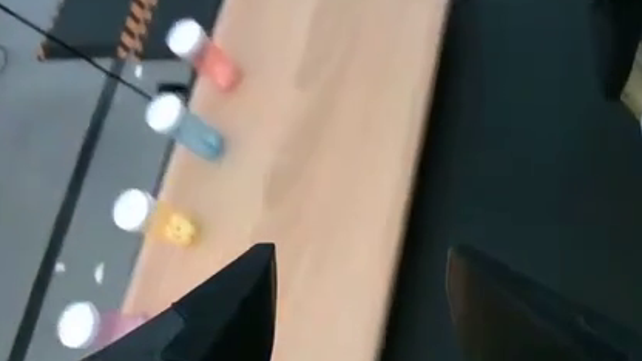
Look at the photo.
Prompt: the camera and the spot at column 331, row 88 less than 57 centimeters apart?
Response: yes

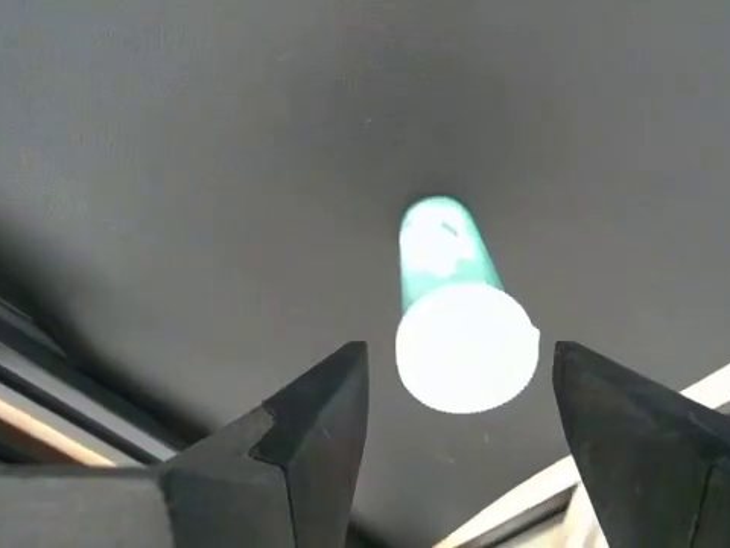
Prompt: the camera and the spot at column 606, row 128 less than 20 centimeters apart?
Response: yes

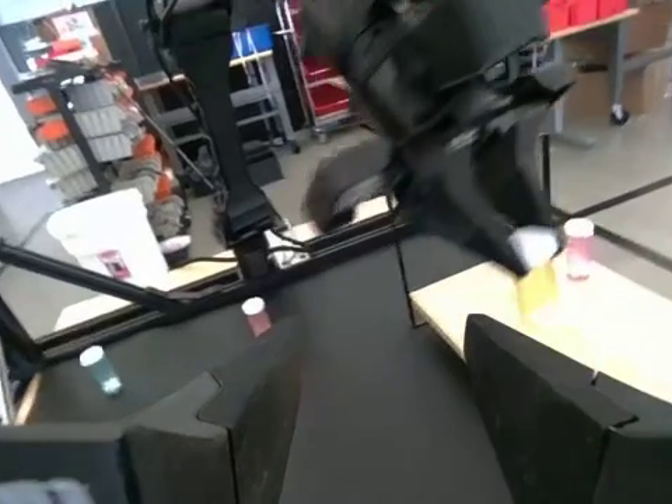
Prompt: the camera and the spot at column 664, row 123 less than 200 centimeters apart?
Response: no

